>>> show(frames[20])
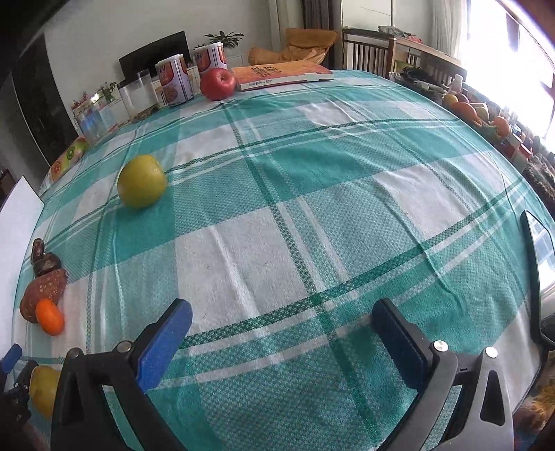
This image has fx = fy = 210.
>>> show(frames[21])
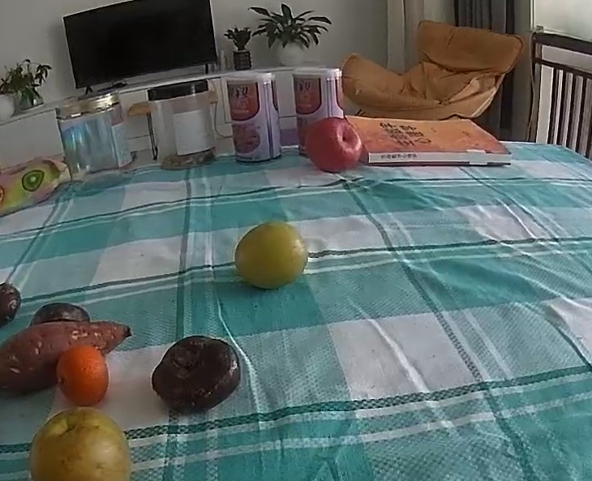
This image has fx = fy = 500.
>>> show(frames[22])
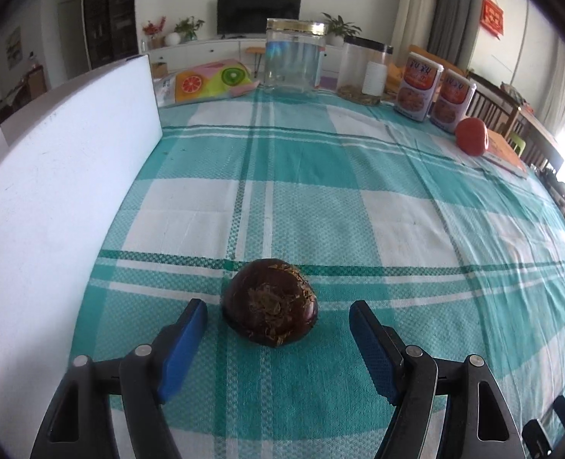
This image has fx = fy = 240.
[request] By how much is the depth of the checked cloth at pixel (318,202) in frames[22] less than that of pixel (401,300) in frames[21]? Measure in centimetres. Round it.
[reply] 17 cm
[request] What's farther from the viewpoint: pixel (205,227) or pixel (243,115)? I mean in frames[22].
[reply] pixel (243,115)
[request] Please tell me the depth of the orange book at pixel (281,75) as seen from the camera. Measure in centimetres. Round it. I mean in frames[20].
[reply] 34 cm
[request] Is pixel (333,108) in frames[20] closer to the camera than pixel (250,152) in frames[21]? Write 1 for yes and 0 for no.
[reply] 1
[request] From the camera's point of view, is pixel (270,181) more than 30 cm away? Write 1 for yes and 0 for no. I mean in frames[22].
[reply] 0
